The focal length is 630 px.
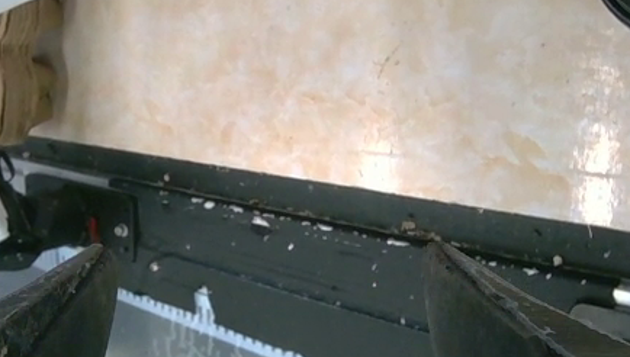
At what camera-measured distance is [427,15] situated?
42.1cm

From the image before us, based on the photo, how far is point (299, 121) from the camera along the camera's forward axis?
0.497 m

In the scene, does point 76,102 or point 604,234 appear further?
point 76,102

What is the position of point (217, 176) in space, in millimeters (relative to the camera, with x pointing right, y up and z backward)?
(-89, 2, -561)

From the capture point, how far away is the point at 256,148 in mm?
526

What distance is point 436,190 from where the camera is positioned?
438mm

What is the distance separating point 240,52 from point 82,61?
22.5 cm

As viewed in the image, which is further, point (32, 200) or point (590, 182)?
point (32, 200)

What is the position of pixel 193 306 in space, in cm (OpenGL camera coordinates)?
(-11.6, -12.1, -59.3)

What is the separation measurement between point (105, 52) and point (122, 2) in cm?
5.8

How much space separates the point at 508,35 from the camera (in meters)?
0.392

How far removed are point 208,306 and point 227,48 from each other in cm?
23.7

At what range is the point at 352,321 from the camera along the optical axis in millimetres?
490

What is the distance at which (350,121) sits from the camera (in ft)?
1.540

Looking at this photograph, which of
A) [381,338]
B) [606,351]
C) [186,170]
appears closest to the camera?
[606,351]

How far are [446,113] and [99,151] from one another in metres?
0.392

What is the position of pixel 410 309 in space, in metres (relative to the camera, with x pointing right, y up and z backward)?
(0.068, -0.095, -0.462)

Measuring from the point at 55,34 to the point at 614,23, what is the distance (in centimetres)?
55.3

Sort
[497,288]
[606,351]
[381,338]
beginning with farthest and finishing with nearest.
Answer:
[381,338], [497,288], [606,351]

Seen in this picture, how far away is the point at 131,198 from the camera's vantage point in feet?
2.049

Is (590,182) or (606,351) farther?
(590,182)

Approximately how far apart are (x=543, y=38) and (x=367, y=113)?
13.2 cm

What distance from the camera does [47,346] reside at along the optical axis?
3.99 inches
